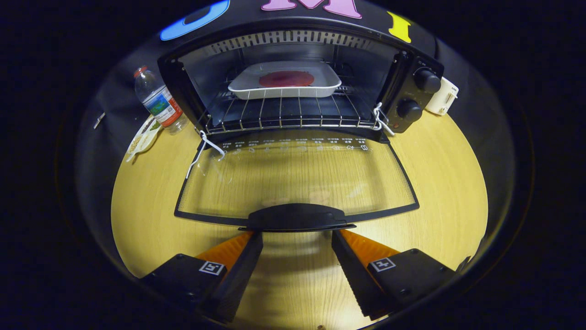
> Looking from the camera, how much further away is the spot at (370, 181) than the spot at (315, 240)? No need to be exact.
The depth of the spot at (370, 181) exceeds that of the spot at (315, 240) by 0.03 m.
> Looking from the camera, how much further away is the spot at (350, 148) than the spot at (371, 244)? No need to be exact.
The depth of the spot at (350, 148) exceeds that of the spot at (371, 244) by 0.11 m.
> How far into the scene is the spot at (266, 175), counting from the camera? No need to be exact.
The depth at the spot at (266, 175) is 0.18 m.
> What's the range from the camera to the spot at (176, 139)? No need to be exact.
The spot at (176, 139) has a depth from the camera of 0.21 m.
